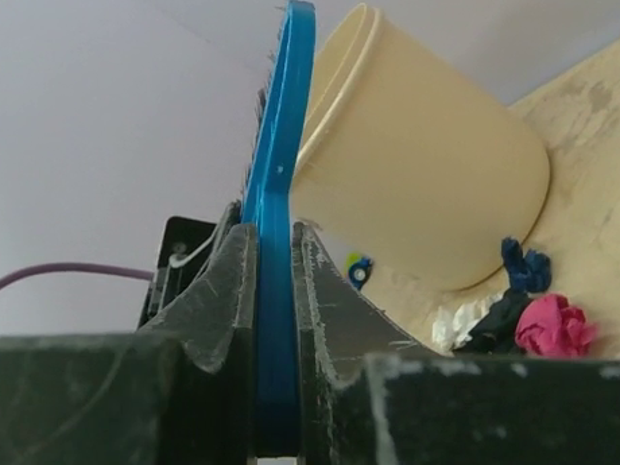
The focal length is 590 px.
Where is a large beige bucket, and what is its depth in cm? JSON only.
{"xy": [423, 165], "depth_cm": 53.2}
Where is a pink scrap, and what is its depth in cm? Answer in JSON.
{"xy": [554, 330], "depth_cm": 41.1}
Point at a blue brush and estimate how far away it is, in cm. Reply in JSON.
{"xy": [276, 227], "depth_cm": 13.9}
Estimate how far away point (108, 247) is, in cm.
80.9
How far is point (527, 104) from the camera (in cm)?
71.1
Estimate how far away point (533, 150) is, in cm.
57.8
